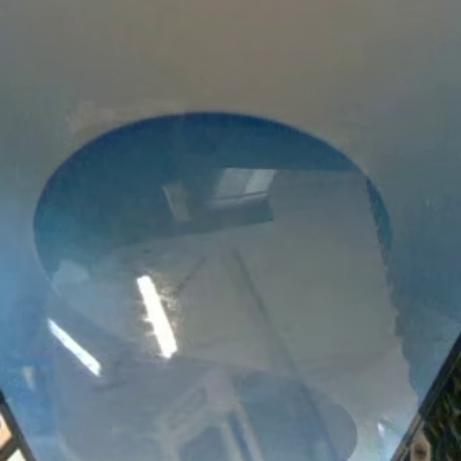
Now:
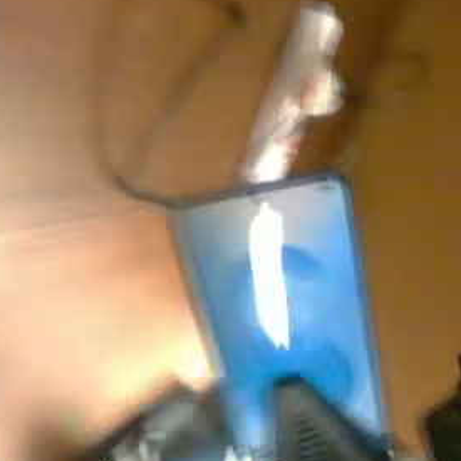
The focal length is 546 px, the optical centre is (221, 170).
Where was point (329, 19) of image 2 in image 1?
out of view
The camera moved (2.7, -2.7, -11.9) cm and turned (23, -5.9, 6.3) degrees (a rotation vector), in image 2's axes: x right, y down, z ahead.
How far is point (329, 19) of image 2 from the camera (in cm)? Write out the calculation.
Same point in image 1: out of view, so can't triangulate
Estimated depth ≈ 58.8 cm
